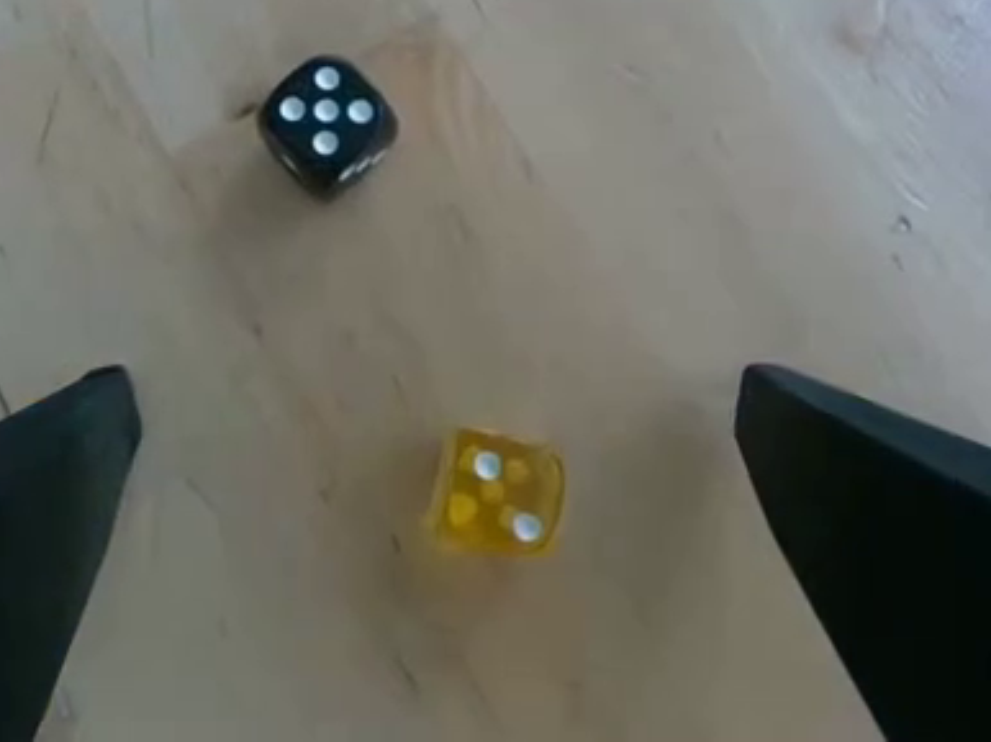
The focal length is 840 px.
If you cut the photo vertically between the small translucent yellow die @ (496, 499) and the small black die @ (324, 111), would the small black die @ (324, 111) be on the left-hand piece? yes
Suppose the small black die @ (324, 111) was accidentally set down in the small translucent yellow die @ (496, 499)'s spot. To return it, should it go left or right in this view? left
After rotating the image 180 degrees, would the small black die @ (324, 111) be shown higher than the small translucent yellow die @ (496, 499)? no
